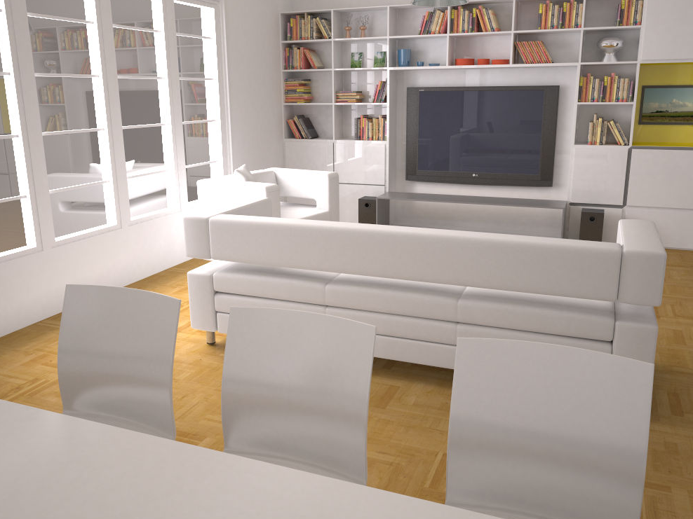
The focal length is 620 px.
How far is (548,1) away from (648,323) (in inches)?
174

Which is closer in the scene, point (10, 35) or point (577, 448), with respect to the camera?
point (577, 448)

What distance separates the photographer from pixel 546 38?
647cm

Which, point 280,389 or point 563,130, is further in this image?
point 563,130

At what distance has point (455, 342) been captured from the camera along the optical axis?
328 cm

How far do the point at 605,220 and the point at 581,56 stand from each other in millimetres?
1676

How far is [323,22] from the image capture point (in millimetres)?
7102

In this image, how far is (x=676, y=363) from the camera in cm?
366

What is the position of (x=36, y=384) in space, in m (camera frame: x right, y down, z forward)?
(-1.73, 0.69, 3.47)

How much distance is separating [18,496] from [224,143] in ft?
17.6

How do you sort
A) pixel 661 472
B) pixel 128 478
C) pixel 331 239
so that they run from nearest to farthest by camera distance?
pixel 128 478 → pixel 661 472 → pixel 331 239

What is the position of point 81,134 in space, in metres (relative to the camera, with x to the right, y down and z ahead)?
(-2.01, -0.94, 4.68)

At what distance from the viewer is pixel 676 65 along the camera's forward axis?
610 cm

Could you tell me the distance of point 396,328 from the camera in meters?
3.39

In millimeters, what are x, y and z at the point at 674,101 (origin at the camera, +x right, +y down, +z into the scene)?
(3273, -1583, 6182)

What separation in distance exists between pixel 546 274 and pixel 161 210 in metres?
3.77

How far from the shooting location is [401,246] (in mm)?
3253

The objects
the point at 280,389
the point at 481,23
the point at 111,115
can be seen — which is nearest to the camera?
the point at 280,389

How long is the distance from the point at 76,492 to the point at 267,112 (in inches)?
245

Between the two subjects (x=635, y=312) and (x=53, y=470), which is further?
(x=635, y=312)

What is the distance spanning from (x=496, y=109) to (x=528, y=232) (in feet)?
4.62

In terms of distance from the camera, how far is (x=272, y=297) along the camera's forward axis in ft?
12.0

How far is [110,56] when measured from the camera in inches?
190
